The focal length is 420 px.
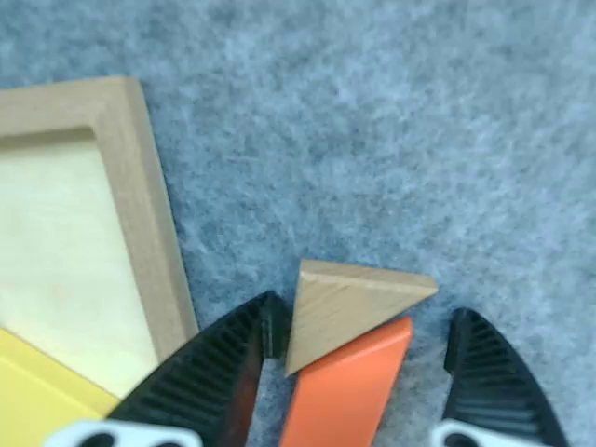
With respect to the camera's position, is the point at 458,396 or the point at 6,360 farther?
the point at 6,360

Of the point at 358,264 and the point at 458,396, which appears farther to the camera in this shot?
the point at 358,264

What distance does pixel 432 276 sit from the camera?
110 millimetres

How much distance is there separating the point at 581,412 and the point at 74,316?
0.148 meters

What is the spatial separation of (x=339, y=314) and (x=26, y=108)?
0.088 m

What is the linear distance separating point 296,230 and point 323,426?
0.057 m

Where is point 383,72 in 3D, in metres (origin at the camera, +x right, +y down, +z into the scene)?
(0.017, -0.034, 0.094)

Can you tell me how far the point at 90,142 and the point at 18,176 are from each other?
0.023 m

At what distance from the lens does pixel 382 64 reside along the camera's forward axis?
9.4 centimetres

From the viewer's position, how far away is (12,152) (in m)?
0.105

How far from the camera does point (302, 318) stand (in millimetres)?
106

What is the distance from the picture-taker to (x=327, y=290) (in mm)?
103

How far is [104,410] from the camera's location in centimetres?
12.1

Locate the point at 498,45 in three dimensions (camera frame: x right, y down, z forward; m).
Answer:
(0.041, -0.039, 0.091)

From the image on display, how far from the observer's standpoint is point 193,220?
0.358ft

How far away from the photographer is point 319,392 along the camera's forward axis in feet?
0.376

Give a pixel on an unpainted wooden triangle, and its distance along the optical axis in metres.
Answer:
(349,303), 0.104 metres
